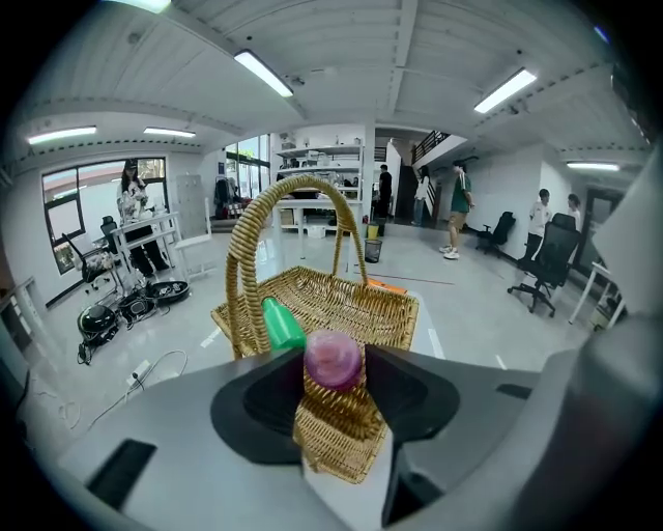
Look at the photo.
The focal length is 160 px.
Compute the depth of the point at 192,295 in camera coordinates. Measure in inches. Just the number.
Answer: 45.6
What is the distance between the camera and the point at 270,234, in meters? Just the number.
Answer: 3.390
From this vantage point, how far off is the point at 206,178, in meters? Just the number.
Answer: 3.872
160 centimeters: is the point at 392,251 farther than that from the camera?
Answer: yes
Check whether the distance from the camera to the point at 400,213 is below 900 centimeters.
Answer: yes
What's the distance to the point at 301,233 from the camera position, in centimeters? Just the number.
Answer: 190.4
